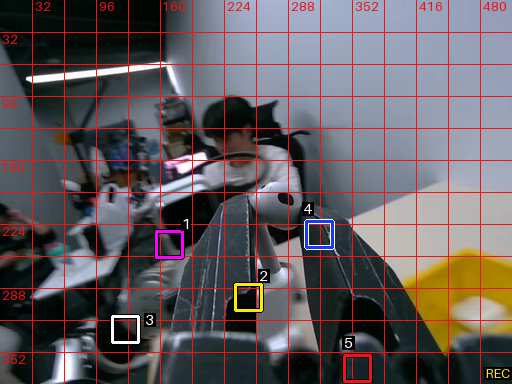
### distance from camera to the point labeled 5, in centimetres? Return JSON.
{"answer_cm": 4.8}

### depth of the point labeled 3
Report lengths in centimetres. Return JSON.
{"answer_cm": 31.4}

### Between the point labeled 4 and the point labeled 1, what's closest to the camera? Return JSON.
{"answer": "point labeled 4"}

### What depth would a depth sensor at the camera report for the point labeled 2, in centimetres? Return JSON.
{"answer_cm": 6.0}

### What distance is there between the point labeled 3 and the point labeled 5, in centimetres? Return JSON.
{"answer_cm": 32.1}

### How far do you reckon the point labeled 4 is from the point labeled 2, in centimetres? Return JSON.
{"answer_cm": 2.6}

